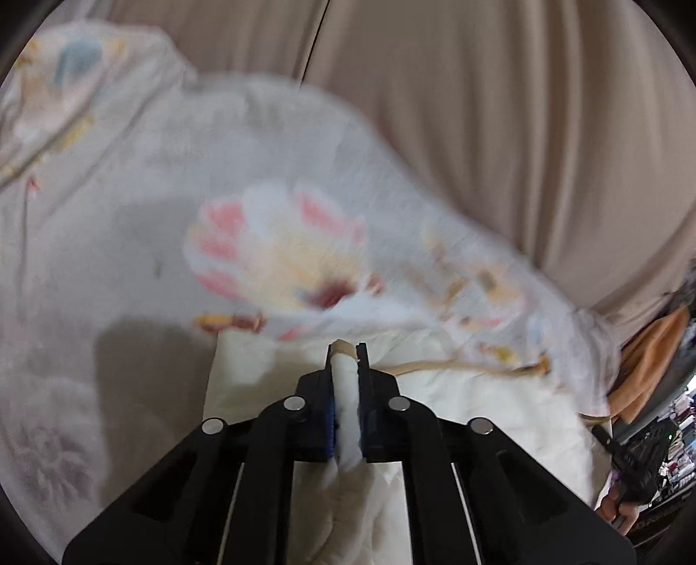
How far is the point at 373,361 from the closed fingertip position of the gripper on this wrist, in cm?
7.3

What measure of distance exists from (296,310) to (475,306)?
252mm

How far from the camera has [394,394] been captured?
8.7 cm

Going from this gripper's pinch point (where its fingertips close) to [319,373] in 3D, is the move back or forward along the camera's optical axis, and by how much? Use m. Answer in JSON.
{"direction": "back", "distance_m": 0.033}

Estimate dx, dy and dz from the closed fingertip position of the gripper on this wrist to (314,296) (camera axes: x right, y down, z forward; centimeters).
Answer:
(-2.8, -2.4, 9.9)

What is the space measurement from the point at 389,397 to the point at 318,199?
0.24 metres

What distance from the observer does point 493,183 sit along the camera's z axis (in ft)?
1.25

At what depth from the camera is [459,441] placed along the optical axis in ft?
0.22

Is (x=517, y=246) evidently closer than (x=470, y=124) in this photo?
No

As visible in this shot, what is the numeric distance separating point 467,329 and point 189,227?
330mm

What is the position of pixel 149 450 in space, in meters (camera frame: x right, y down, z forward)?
(-0.109, 0.092, 0.095)

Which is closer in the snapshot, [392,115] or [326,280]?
[326,280]

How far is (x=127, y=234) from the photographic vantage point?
0.16 meters

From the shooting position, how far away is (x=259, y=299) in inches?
7.88

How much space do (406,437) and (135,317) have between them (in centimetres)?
17.6

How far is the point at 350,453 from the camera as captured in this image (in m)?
0.07

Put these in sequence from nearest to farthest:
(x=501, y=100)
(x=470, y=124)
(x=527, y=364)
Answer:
(x=501, y=100), (x=470, y=124), (x=527, y=364)

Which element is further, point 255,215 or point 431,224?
point 431,224

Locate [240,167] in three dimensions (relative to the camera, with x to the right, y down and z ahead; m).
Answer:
(-0.109, -0.118, 0.239)

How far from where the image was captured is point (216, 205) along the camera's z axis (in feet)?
0.70

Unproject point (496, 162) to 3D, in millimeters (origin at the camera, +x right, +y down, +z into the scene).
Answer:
(240, -195, 348)

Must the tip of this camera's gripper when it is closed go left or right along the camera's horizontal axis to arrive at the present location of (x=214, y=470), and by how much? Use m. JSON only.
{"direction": "left", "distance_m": 0.034}

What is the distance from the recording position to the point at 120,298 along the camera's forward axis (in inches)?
5.36

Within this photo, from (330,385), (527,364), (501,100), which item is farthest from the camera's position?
(527,364)

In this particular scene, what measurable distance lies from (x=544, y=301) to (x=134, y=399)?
2.315 feet

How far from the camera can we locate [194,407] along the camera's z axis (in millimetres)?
128

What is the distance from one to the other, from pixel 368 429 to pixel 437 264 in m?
0.31
